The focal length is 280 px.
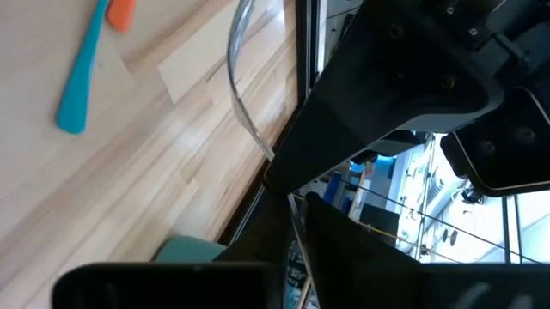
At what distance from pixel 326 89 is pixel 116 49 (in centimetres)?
16.5

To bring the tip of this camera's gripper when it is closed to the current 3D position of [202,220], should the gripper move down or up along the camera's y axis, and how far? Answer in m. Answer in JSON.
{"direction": "down", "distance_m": 0.067}

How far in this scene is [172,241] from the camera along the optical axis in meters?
0.305

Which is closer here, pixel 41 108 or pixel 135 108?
pixel 41 108

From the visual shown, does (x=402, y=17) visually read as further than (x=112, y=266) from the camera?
Yes

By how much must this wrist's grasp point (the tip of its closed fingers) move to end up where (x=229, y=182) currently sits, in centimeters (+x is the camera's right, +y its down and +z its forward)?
(-7.6, 2.0, 31.2)

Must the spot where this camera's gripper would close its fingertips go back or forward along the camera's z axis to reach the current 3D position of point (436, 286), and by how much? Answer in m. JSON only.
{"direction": "back", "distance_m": 0.071}

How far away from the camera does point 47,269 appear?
192 mm

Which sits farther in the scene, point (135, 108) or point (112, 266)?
point (135, 108)

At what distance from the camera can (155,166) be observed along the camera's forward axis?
0.264 m

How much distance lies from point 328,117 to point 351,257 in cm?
5.6

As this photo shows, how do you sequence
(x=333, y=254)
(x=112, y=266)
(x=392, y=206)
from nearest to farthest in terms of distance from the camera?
(x=112, y=266)
(x=333, y=254)
(x=392, y=206)

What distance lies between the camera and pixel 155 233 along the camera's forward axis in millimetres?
291

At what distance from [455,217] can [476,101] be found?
147.63 inches

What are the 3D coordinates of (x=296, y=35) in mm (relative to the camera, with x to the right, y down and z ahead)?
(43, -219, 503)

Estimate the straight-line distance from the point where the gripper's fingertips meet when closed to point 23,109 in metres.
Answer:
0.162

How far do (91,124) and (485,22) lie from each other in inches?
8.78

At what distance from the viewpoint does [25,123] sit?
15.6cm

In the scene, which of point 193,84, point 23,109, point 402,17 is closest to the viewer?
point 402,17

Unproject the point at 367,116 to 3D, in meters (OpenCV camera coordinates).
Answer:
(0.035, -0.015, 0.104)

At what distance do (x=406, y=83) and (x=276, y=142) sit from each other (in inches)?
18.29

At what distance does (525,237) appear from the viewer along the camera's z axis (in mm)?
2656

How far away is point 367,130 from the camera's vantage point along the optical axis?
4.12 inches

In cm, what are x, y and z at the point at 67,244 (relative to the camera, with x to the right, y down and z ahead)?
(-15.0, 6.4, 20.1)

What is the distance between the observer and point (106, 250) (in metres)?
0.236

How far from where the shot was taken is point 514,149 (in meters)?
0.130

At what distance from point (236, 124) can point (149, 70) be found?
0.571ft
